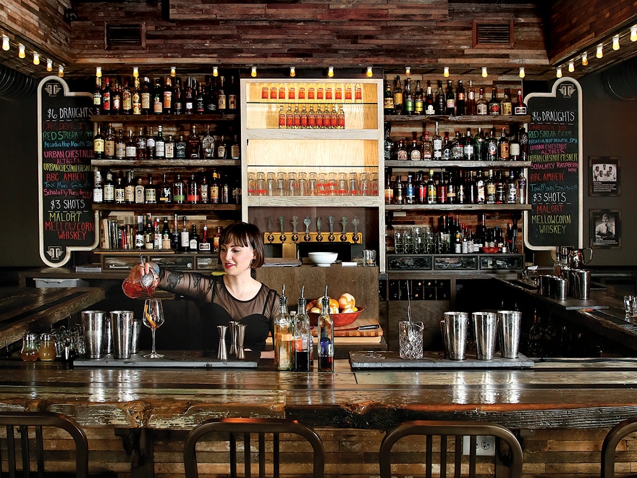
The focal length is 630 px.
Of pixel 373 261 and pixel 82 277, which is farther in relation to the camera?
pixel 82 277

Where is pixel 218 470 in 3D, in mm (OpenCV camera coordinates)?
(-325, 756, 2061)

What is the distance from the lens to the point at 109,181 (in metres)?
5.96

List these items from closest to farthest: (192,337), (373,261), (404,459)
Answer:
(404,459)
(373,261)
(192,337)

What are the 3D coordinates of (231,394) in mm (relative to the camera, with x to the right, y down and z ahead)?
(-259, 464, 1886)

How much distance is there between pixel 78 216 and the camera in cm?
628

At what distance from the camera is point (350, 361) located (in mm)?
2246

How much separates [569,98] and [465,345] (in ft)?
16.3

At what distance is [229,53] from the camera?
562 centimetres

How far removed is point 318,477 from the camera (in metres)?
1.51

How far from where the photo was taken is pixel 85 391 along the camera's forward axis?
74.8 inches

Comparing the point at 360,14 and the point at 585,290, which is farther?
the point at 360,14

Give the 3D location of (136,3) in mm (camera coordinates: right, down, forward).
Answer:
(-1638, -2113, 5660)

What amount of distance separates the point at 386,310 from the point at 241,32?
9.36ft

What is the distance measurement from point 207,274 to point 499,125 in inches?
125

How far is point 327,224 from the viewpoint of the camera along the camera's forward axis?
6.08 metres

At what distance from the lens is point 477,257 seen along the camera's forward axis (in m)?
6.00

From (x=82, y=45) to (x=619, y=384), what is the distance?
5.21 m

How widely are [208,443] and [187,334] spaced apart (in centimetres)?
346

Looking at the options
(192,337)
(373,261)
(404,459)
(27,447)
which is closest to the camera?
(27,447)

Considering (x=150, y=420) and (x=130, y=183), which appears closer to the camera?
(x=150, y=420)

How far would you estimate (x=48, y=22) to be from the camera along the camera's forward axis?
5.16 metres

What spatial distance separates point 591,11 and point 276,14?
258 cm
